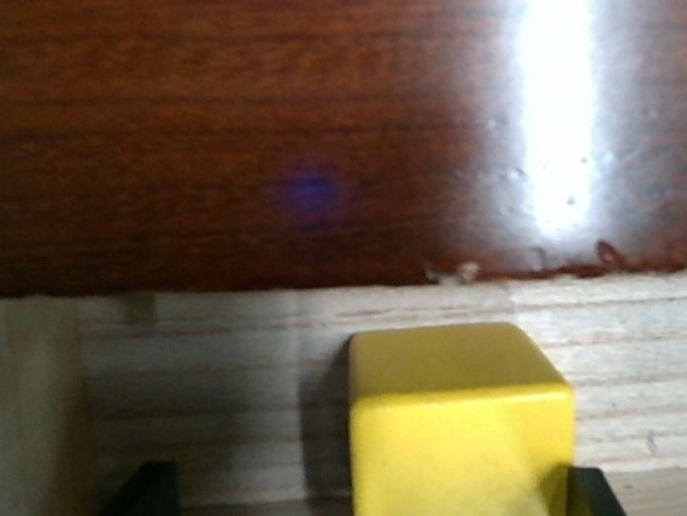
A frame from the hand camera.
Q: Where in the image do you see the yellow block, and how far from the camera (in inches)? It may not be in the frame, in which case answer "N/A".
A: (462, 482), 6 inches
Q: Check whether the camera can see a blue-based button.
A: Nope
